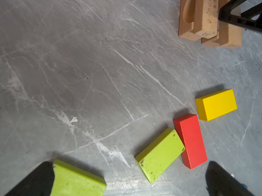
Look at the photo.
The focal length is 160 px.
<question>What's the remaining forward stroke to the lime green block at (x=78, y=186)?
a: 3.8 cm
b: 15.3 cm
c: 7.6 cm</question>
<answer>a: 3.8 cm</answer>
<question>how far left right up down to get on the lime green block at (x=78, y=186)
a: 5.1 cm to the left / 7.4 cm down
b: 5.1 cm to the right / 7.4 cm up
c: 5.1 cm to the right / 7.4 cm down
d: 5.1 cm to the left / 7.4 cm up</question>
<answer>a: 5.1 cm to the left / 7.4 cm down</answer>
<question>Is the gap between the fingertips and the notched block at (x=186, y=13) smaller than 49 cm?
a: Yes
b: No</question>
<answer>a: Yes</answer>
